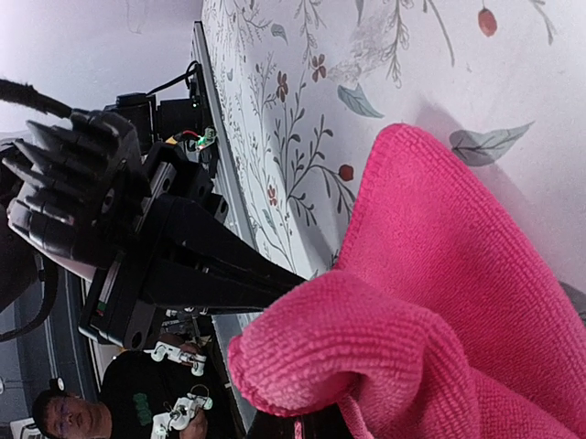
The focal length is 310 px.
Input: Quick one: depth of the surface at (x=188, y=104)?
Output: Its depth is about 41 centimetres.
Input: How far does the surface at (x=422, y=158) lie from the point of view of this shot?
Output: Looks like 8 centimetres.
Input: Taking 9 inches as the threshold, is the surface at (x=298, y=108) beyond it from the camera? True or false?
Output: false
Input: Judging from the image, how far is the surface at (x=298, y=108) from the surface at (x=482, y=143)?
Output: Around 11 centimetres.
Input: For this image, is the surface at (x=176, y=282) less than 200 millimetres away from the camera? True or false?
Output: true
